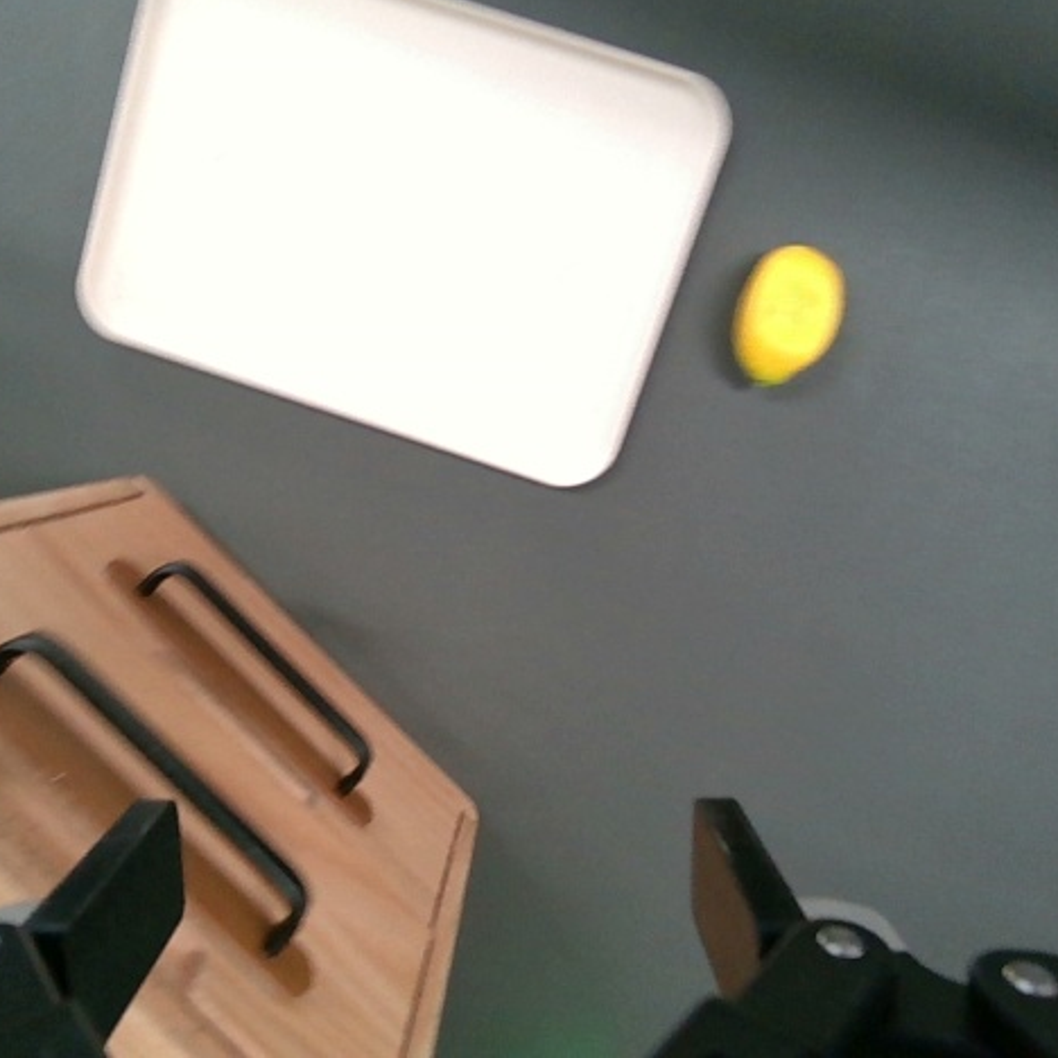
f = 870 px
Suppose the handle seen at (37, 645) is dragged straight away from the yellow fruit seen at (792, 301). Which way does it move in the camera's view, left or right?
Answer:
Left
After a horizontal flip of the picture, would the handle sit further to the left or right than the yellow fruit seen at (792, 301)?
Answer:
Right
